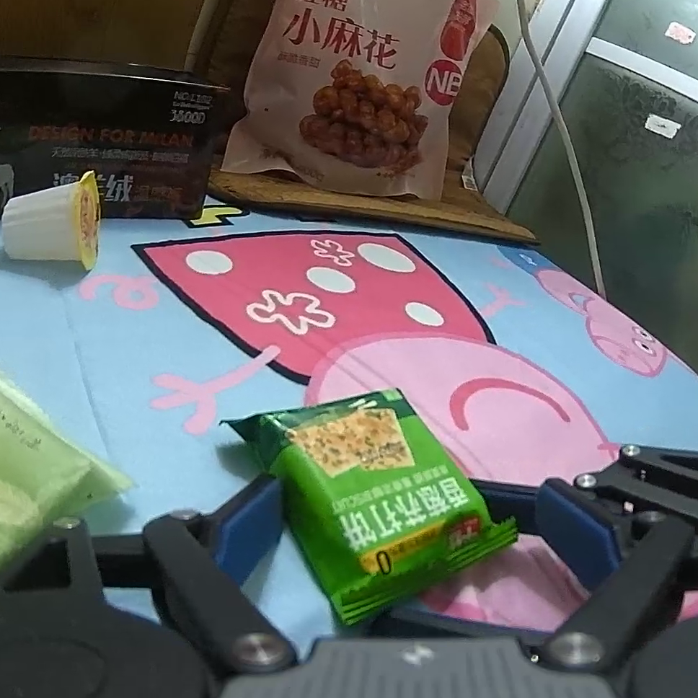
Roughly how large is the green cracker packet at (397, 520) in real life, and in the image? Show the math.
Actual size: about 6.6 cm
Opposite edges: (332, 402), (433, 584)
Apparent size = sqrt((433 - 332)^2 + (584 - 402)^2) = 208 px
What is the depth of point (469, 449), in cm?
21.9
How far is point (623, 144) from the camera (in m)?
0.541
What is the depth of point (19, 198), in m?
0.188
